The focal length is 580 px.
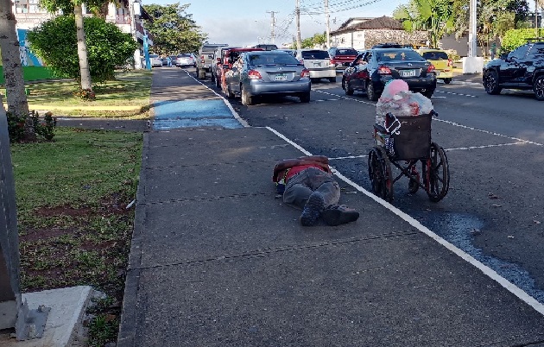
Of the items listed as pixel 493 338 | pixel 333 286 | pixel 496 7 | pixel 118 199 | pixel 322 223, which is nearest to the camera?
pixel 493 338

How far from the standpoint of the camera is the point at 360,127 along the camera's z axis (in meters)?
12.4

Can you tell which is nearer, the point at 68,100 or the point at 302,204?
the point at 302,204

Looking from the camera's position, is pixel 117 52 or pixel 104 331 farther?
pixel 117 52

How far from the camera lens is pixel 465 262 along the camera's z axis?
4.46 metres

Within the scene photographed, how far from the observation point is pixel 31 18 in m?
47.4

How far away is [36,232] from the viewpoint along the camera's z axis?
556cm

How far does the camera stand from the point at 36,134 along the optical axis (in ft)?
35.4

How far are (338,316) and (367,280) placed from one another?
0.62 m

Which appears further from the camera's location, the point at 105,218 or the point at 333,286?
the point at 105,218

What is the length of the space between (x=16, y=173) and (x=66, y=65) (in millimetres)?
14804

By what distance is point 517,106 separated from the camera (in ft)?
51.6

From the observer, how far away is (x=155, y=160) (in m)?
9.13

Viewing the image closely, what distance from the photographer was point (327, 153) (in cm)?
955

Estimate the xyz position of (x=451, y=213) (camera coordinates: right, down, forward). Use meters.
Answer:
(1.83, 0.41, 5.97)

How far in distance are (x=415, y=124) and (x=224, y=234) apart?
2.30 m

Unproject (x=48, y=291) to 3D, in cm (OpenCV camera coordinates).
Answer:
(-158, 83, 412)

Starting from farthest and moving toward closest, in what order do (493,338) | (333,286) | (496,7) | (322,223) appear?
(496,7) > (322,223) > (333,286) > (493,338)

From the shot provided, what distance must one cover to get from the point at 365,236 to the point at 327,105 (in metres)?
12.2

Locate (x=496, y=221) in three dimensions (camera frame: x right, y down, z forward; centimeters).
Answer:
(218, 47, 568)

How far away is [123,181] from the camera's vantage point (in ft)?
25.1

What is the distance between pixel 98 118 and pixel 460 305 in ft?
42.1

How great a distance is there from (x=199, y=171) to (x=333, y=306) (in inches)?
186
